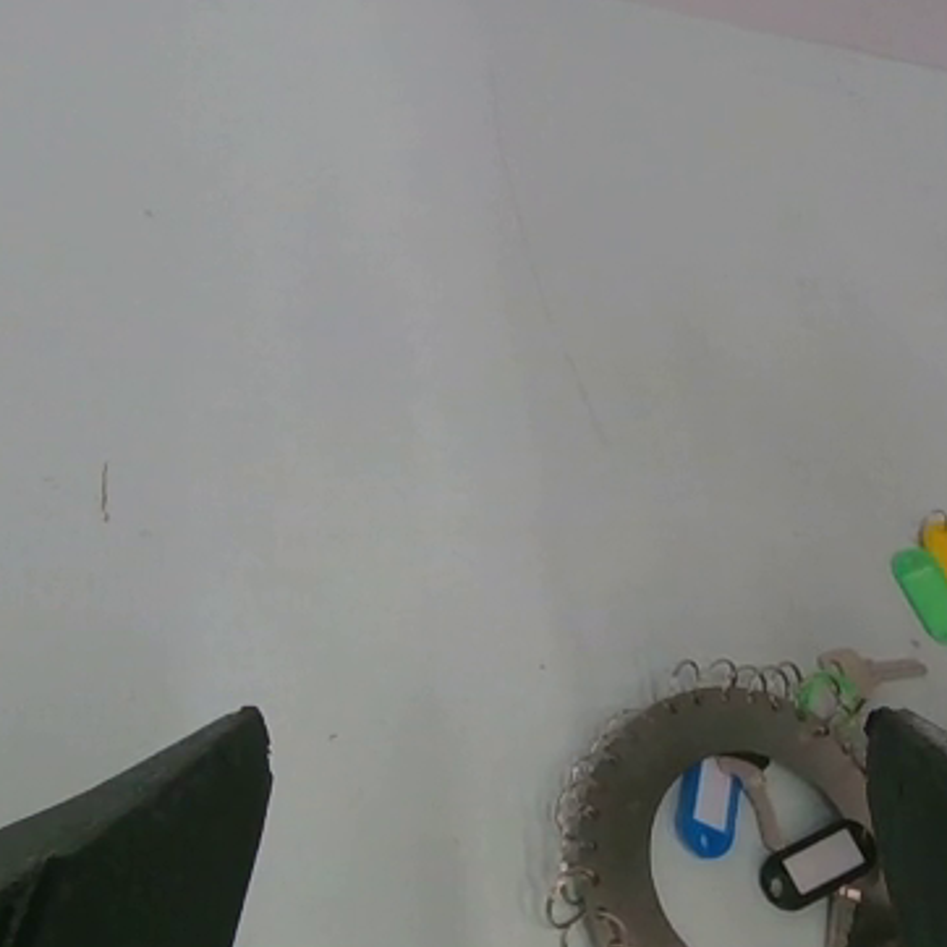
<question>Which way should the green key at (x=943, y=610) be pushed to move it toward the middle of the photo, left or right?</question>
<answer>left</answer>
<question>Moving sideways at a steady speed, the green key at (x=943, y=610) would exit the picture quickest by heading which way, right or left?</question>
<answer>right</answer>
<question>If the camera were level and pointing due north, would the blue tag at (x=710, y=793) be toward the east or west?</question>
<answer>east</answer>
